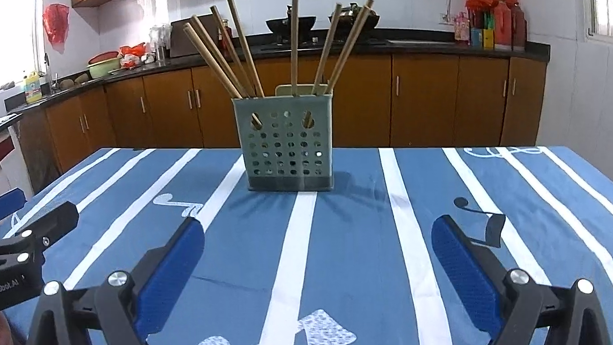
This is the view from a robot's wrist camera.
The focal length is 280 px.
Would you say the perforated grey-green holder seen at (286,155) is narrower than 24 cm?
A. No B. Yes
B. Yes
Against the striped cloth seen at (318,310), is the perforated grey-green holder seen at (286,155) farther from or nearer to the camera? Select farther or closer.
A. closer B. farther
B. farther
Hey, in this wrist-cam shot, is the perforated grey-green holder seen at (286,155) down or up from the striped cloth seen at (318,310)?
A. down B. up
B. up
